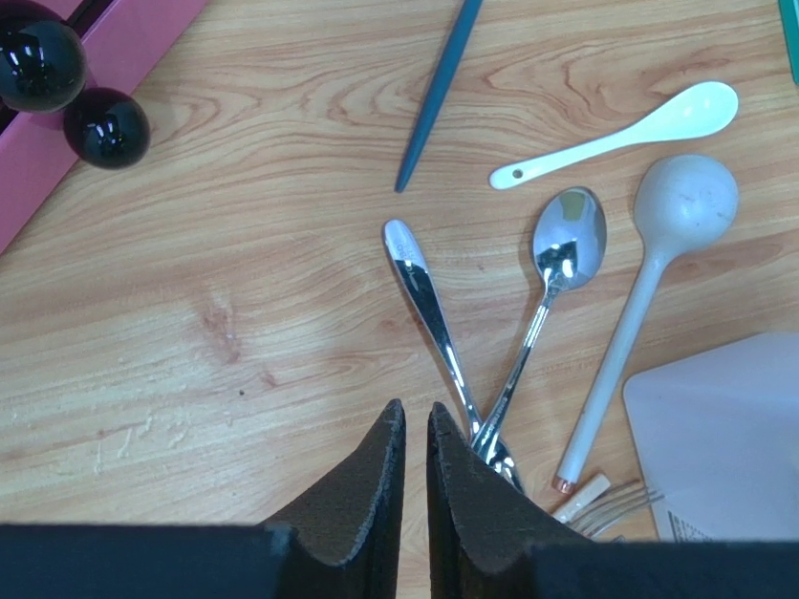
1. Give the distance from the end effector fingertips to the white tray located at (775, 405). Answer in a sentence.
The gap from the gripper tips to the white tray located at (775, 405) is around 132 mm.
